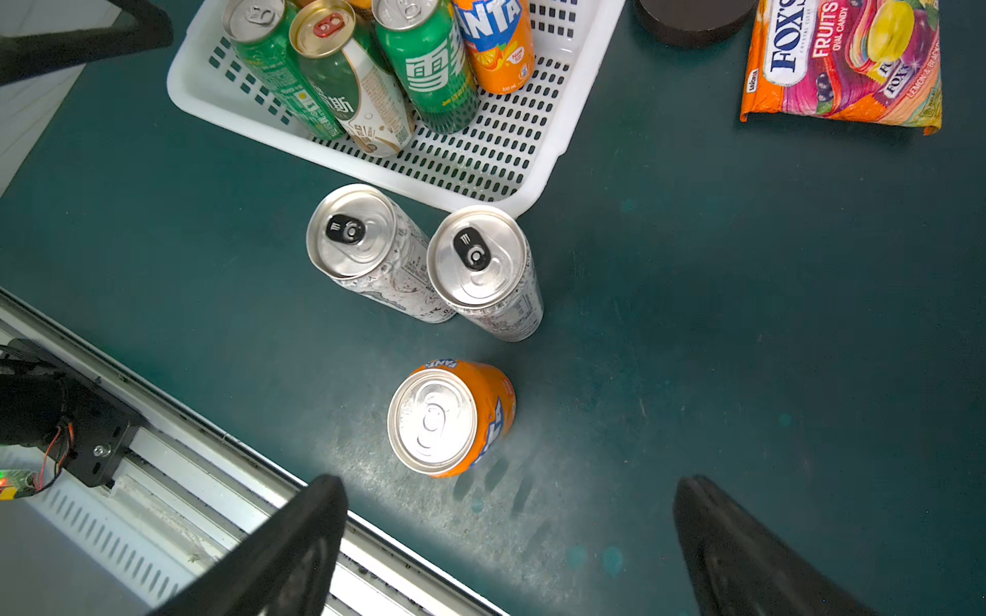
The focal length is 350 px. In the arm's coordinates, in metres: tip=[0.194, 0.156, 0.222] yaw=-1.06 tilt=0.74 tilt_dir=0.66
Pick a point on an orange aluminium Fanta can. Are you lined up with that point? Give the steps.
Orange aluminium Fanta can: pixel (453, 405)
Spot straight below the gripper: (537, 433)
Gap right in the image: about -0.043 m
Gap up in the image: about 0.022 m
Image right, in the arm's axes = (cos(yaw), sin(yaw)) = (cos(-1.06), sin(-1.06)) = (0.489, -0.872)
Image up, in the arm's axes = (-sin(yaw), cos(yaw)) = (0.872, 0.489)
Move = gap right * image right + gap up * image up = -0.043 * (0.489, -0.872) + 0.022 * (0.872, 0.489) = (-0.002, 0.048) m
New position = tip + move = (0.194, 0.156) + (-0.002, 0.048) = (0.192, 0.204) m
Length of the move = sqrt((-0.002)^2 + 0.048^2) = 0.048 m
Lined up (within 0.02 m)? 0.048 >= 0.02, so no
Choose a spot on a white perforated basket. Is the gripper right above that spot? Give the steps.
White perforated basket: pixel (494, 161)
Spot straight below the gripper: (537, 433)
Gap right in the image: about -0.039 m
Gap up in the image: about 0.249 m
Image right, in the arm's axes = (cos(yaw), sin(yaw)) = (cos(-1.06), sin(-1.06)) = (0.489, -0.872)
Image up, in the arm's axes = (-sin(yaw), cos(yaw)) = (0.872, 0.489)
Move = gap right * image right + gap up * image up = -0.039 * (0.489, -0.872) + 0.249 * (0.872, 0.489) = (0.198, 0.156) m
New position = tip + move = (0.194, 0.156) + (0.198, 0.156) = (0.392, 0.312) m
Length of the move = sqrt(0.198^2 + 0.156^2) = 0.252 m
Lined up (within 0.02 m)? 0.252 >= 0.02, so no
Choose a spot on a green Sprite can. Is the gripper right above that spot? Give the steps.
Green Sprite can: pixel (419, 35)
Spot straight below the gripper: (537, 433)
Gap right in the image: about -0.081 m
Gap up in the image: about 0.276 m
Image right, in the arm's axes = (cos(yaw), sin(yaw)) = (cos(-1.06), sin(-1.06)) = (0.489, -0.872)
Image up, in the arm's axes = (-sin(yaw), cos(yaw)) = (0.872, 0.489)
Move = gap right * image right + gap up * image up = -0.081 * (0.489, -0.872) + 0.276 * (0.872, 0.489) = (0.201, 0.206) m
New position = tip + move = (0.194, 0.156) + (0.201, 0.206) = (0.395, 0.362) m
Length of the move = sqrt(0.201^2 + 0.206^2) = 0.288 m
Lined up (within 0.02 m)? 0.288 >= 0.02, so no
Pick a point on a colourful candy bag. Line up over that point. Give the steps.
Colourful candy bag: pixel (844, 58)
Spot straight below the gripper: (537, 433)
Gap right in the image: about 0.275 m
Gap up in the image: about 0.298 m
Image right, in the arm's axes = (cos(yaw), sin(yaw)) = (cos(-1.06), sin(-1.06)) = (0.489, -0.872)
Image up, in the arm's axes = (-sin(yaw), cos(yaw)) = (0.872, 0.489)
Move = gap right * image right + gap up * image up = 0.275 * (0.489, -0.872) + 0.298 * (0.872, 0.489) = (0.394, -0.094) m
New position = tip + move = (0.194, 0.156) + (0.394, -0.094) = (0.588, 0.062) m
Length of the move = sqrt(0.394^2 + (-0.094)^2) = 0.405 m
Lined up already (within 0.02 m)? 0.405 >= 0.02, so no
